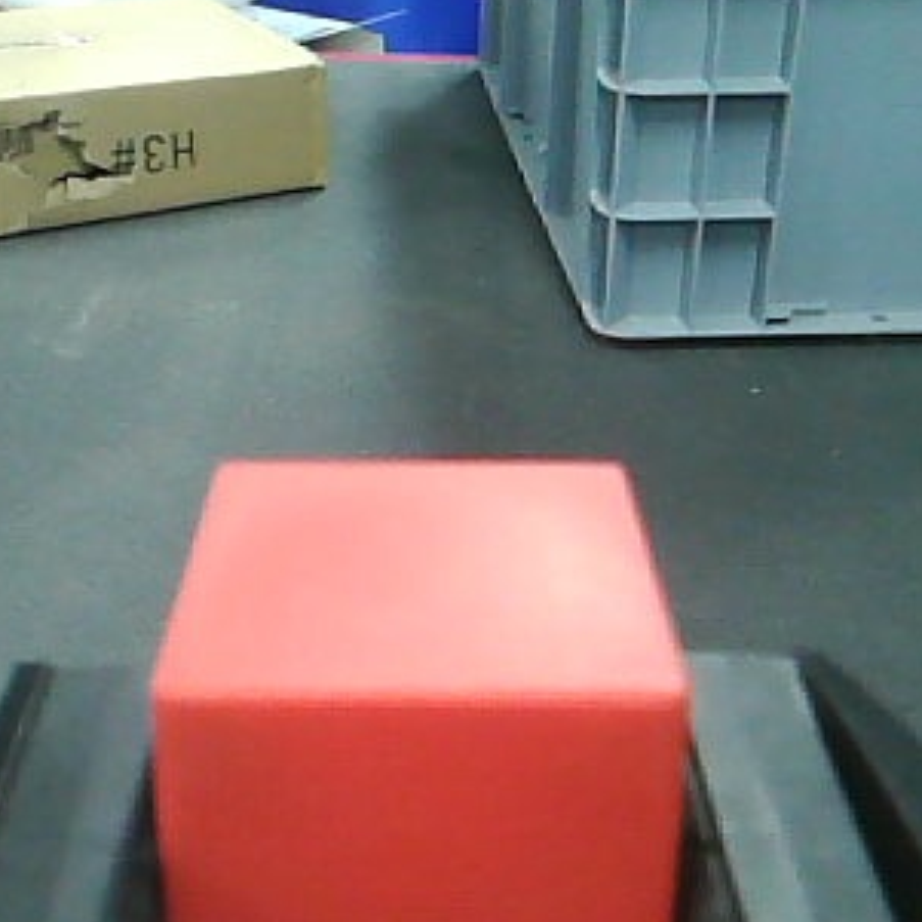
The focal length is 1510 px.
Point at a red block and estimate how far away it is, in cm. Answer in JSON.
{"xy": [424, 672], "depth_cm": 9.0}
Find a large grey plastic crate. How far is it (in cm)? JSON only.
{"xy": [825, 108], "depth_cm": 76.7}
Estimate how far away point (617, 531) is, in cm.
10.5
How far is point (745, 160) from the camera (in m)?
0.778
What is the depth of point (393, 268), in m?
0.922
